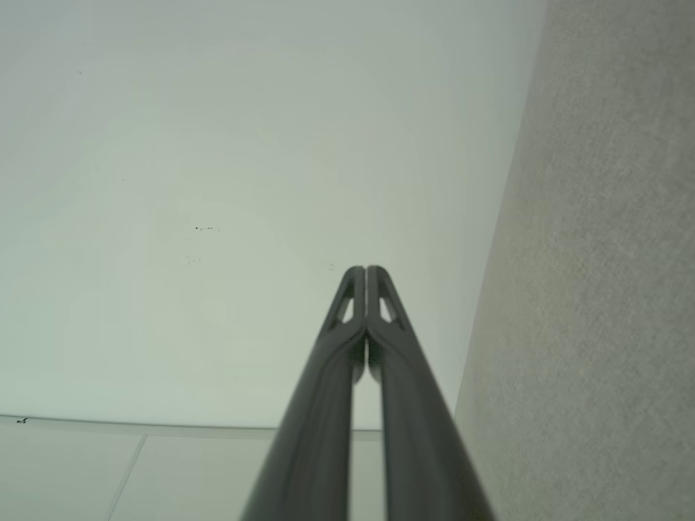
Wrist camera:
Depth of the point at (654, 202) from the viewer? Roughly 162 millimeters from the viewpoint.
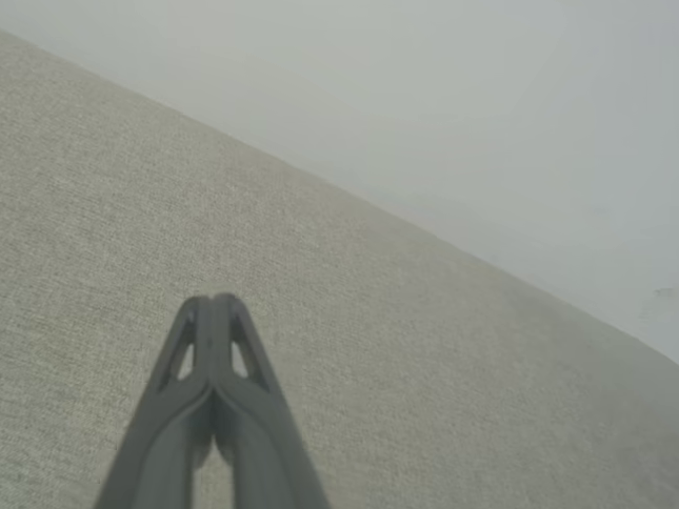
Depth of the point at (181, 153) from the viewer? Roughly 375 millimeters from the viewpoint.
